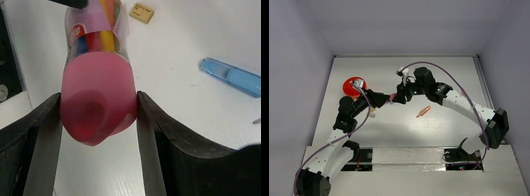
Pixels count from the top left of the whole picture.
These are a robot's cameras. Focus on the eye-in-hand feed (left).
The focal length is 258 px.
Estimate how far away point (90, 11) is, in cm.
17.4
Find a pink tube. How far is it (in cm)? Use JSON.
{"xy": [96, 70], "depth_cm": 13.3}
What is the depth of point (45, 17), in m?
0.477
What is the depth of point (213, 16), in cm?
36.7
